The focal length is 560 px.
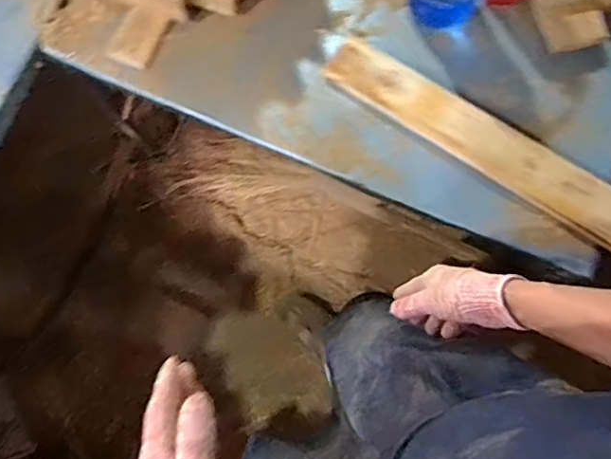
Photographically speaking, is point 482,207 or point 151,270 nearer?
point 482,207

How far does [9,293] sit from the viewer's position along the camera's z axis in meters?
1.345

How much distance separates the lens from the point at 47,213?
1.386 meters

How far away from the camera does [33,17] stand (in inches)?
34.43

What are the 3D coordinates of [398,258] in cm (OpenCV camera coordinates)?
(23.3, 7.0, 144.5)

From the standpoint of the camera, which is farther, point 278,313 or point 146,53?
point 278,313

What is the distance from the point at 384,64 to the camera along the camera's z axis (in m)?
0.866

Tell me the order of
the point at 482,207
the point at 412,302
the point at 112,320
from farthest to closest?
the point at 112,320 > the point at 482,207 > the point at 412,302

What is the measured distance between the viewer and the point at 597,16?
849 mm

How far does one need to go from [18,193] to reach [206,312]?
568mm

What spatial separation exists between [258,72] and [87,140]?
27.38 inches

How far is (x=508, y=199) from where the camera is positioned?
837mm

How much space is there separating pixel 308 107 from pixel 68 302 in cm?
90.8

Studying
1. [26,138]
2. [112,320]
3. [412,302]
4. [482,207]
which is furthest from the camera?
[112,320]

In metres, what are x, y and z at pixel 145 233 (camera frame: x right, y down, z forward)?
(-0.433, 0.009, 1.479)

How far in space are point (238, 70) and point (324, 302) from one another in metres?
0.737

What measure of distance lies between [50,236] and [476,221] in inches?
41.68

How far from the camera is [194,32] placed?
35.38 inches

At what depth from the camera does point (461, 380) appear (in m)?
0.618

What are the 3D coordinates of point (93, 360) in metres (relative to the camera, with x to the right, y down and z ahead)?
(-0.550, 0.336, 1.433)

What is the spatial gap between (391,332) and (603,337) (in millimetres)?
311

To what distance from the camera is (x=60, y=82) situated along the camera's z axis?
52.40 inches
